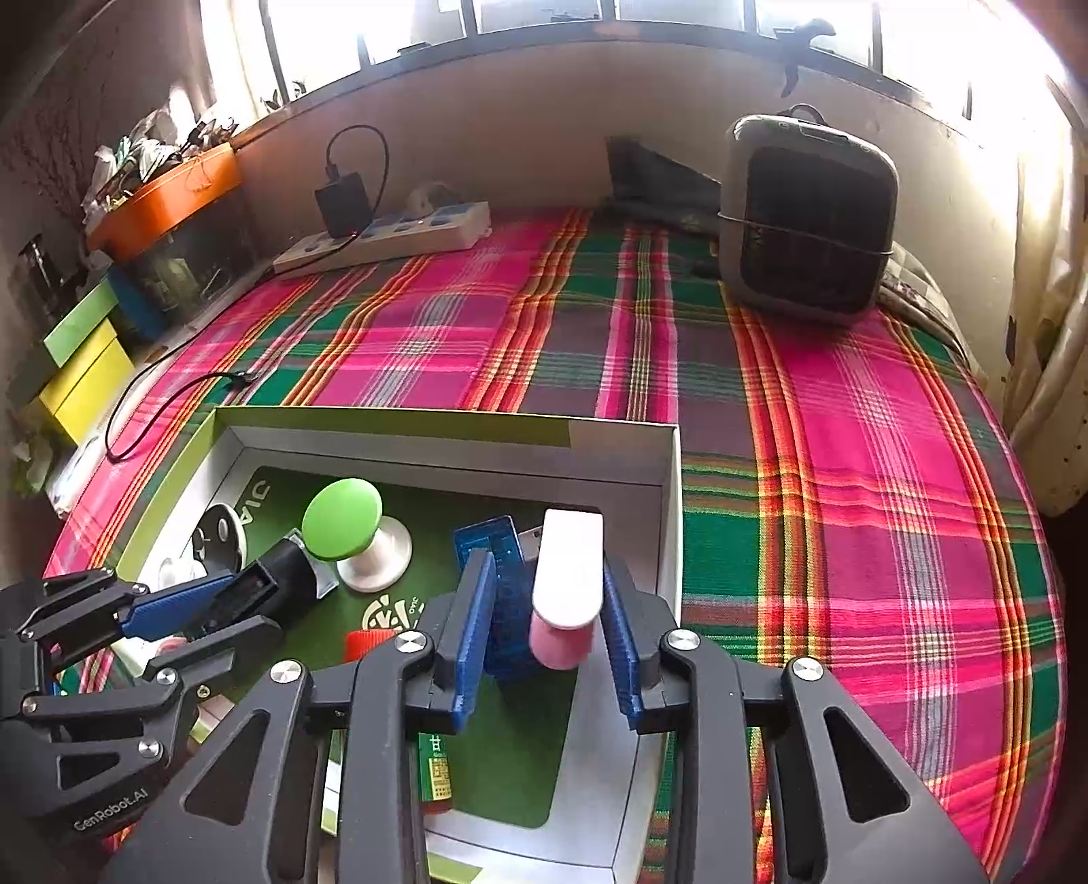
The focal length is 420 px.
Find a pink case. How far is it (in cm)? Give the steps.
Position in the image: (568, 584)
Opposite edges: (533, 587), (603, 593)
Size in pixels = √((603 - 533)² + (593 - 587)²) = 70 px
Actual size ≈ 1.7 cm
Distance from the camera = focal length × actual size / size in pixels = 420 × 1.7 / 70 = 10.2 cm
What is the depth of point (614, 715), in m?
0.111
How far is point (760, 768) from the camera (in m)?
0.091
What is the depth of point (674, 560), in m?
0.109
